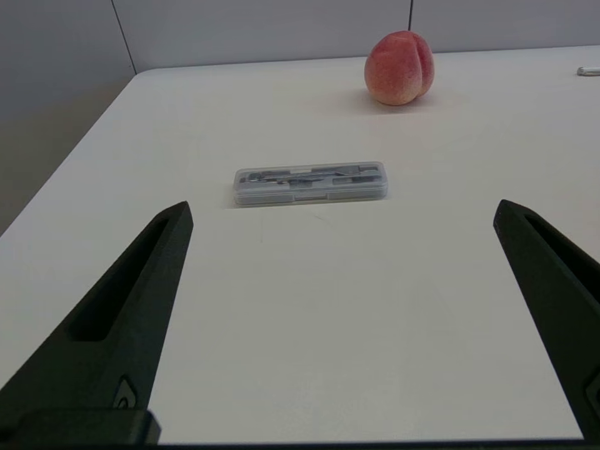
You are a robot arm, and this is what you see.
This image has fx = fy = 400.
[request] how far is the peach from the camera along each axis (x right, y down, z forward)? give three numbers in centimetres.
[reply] 8.5, -17.4, 41.7
